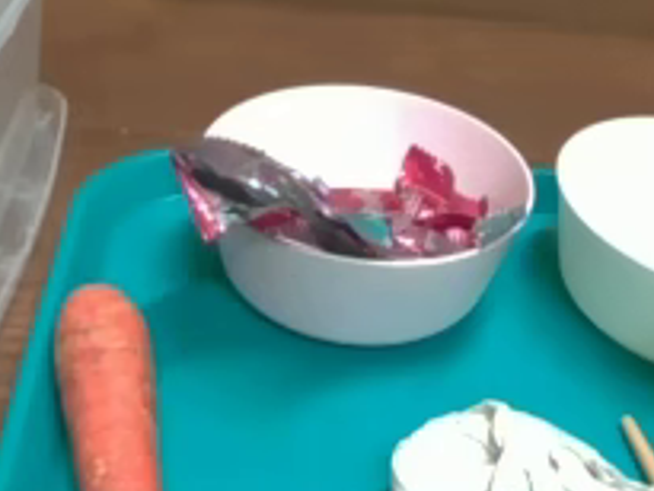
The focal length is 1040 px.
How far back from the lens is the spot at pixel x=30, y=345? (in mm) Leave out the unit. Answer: 320
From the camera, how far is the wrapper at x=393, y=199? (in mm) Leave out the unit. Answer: 346
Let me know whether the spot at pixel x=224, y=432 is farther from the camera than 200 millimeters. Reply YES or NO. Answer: YES
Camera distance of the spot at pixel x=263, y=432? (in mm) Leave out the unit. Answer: 325
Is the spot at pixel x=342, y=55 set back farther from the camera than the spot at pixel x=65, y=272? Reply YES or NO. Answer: YES
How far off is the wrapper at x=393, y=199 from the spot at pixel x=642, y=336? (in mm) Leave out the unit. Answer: 98
